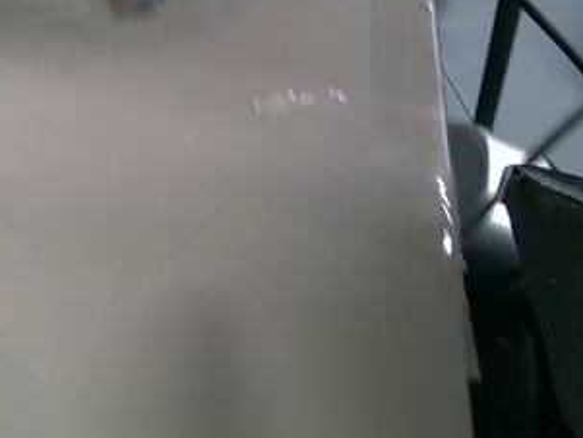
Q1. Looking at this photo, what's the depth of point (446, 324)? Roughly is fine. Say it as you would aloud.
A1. Twenty centimetres.

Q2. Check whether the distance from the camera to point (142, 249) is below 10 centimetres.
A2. No.

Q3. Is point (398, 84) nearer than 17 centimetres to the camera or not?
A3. No.

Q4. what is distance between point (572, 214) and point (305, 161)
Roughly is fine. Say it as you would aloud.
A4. Twelve centimetres.

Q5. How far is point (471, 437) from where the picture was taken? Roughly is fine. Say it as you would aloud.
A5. Eighteen centimetres.

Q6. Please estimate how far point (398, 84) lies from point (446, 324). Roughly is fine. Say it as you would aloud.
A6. Eight centimetres.

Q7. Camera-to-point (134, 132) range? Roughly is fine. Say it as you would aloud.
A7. Twenty centimetres.

